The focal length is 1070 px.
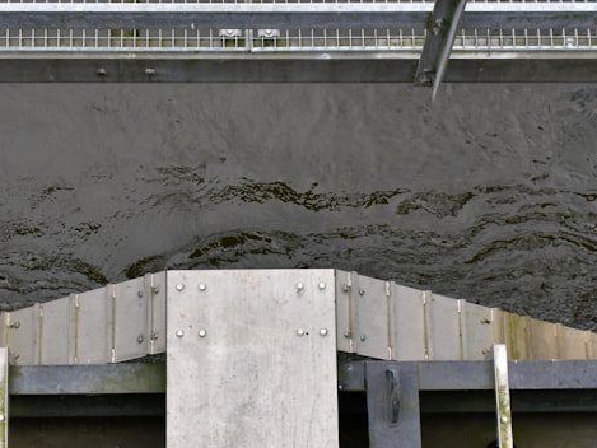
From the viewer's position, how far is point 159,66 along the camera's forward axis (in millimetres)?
6267

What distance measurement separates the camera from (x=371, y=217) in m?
8.80

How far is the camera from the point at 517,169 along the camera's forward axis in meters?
8.95

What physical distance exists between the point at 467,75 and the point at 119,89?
358 cm

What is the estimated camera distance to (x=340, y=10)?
5.58 m

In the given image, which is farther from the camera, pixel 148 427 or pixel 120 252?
pixel 120 252

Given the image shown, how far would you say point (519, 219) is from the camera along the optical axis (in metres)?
8.84

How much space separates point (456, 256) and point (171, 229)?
2328 millimetres

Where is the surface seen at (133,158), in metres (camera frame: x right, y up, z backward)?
(-1.37, 0.54, -8.84)

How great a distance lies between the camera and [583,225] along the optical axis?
8837 millimetres

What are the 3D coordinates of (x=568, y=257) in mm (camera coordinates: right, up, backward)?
(2184, -277, -8730)

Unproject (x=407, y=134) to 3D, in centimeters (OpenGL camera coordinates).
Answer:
(90, 74, -893)

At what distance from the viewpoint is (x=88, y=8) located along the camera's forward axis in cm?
546

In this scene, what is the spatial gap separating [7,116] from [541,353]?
476 cm

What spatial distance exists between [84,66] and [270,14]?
4.19ft

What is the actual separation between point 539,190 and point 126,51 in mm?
4112

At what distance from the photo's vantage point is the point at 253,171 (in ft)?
29.1

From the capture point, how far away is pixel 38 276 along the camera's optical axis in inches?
337

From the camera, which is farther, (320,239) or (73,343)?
(320,239)

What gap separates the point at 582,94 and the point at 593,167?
25.1 inches
